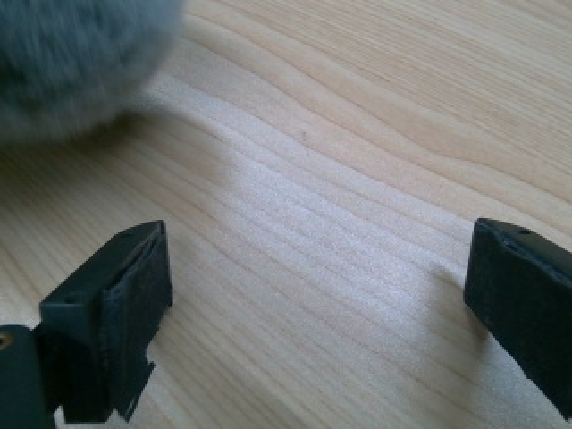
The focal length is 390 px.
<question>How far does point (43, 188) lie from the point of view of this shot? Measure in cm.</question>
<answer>11.9 centimetres</answer>
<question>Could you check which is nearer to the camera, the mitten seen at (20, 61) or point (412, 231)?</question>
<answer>The mitten seen at (20, 61)</answer>
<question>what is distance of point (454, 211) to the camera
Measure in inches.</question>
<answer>4.6 inches</answer>
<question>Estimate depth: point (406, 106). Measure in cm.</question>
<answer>13.7 centimetres</answer>
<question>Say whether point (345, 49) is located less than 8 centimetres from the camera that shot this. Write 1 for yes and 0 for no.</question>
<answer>0</answer>
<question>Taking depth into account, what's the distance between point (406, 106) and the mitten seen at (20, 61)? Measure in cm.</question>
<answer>11.4 centimetres</answer>
